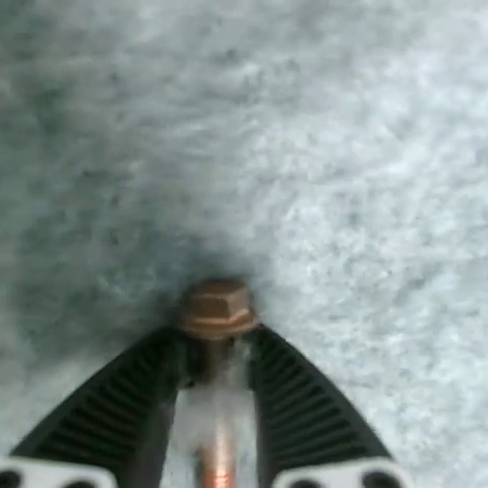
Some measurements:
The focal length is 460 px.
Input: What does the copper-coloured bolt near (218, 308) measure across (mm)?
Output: 20 mm
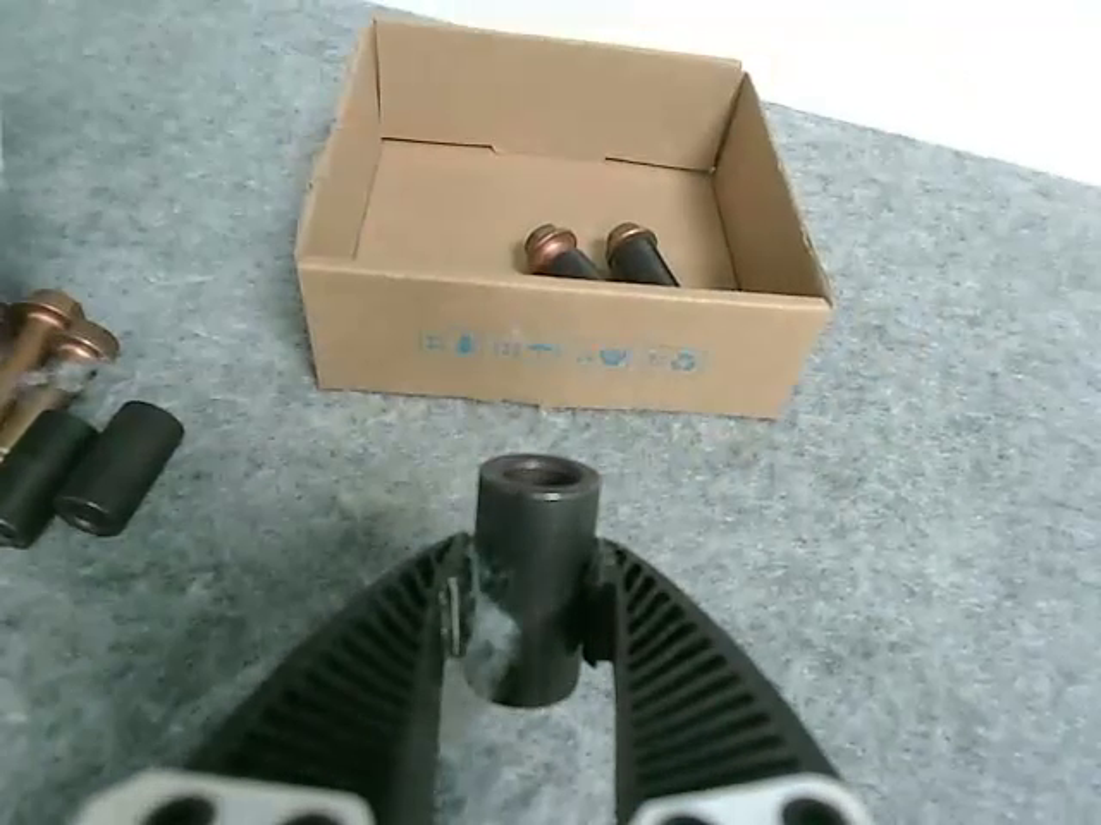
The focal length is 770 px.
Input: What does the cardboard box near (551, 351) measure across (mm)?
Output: 154 mm
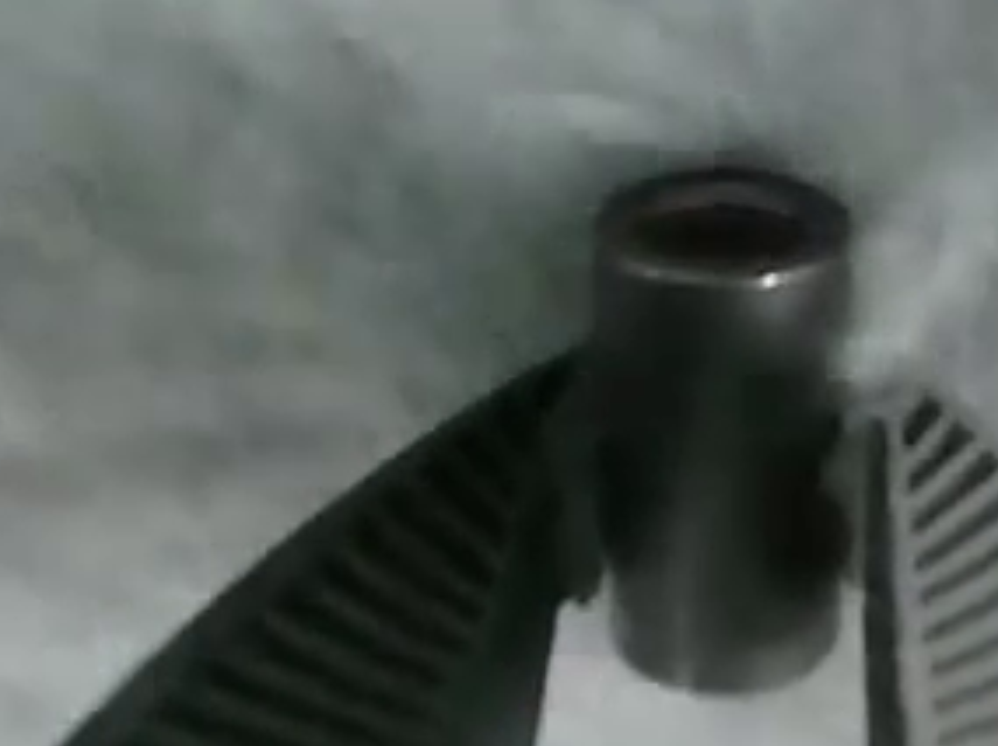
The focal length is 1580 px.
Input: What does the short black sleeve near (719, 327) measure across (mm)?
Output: 19 mm
